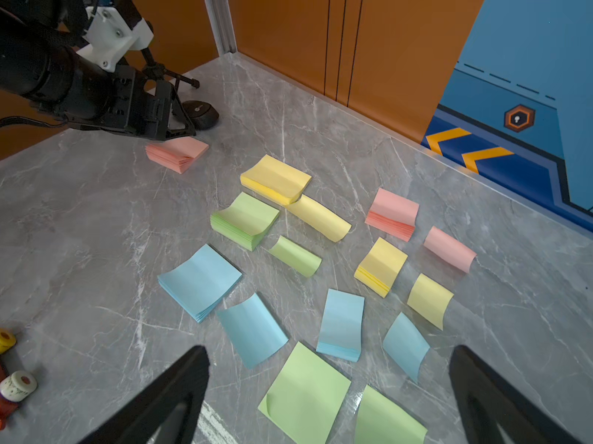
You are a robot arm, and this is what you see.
1. Would the green page near [301, 403] need a longer hook than the pink page near [441, 244] to pull it in to the camera?
No
2. Pulling the pink page near [441, 244] to centre it in the picture: is the leading edge its left or right side?
Left
3. If crop_x is updated from the pink page near [441, 244]'s center x to the green page near [301, 403]'s center x, does the crop move toward the right or left?
Left
4. A helper must lay a rope straight from the camera to one object. Which requires the shortest rope, the pink page near [441, 244] or the green page near [301, 403]?
The green page
